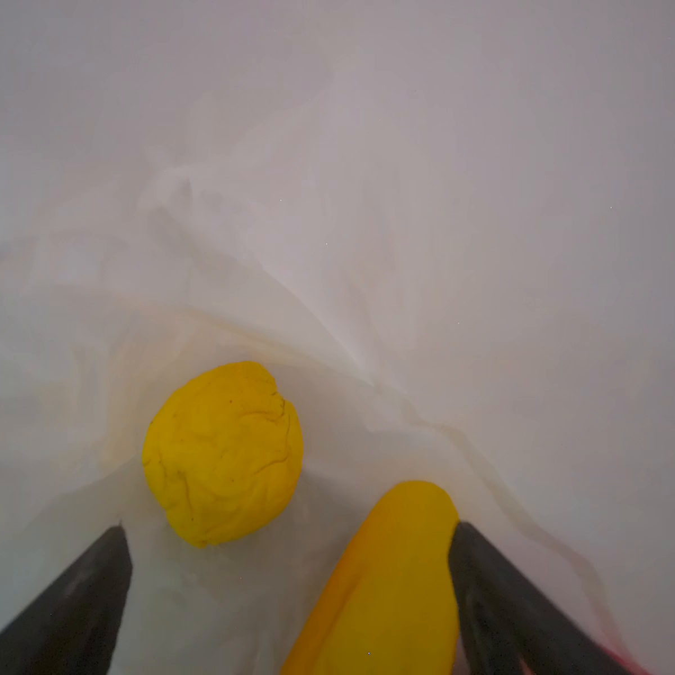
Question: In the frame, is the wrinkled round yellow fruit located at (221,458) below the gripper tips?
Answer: No.

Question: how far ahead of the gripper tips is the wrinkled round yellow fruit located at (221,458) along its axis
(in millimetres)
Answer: About 52 millimetres.

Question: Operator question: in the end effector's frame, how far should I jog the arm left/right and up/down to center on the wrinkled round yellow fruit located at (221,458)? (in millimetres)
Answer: Shift 26 millimetres to the left and 22 millimetres down.

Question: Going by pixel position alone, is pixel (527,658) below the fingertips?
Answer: Yes.

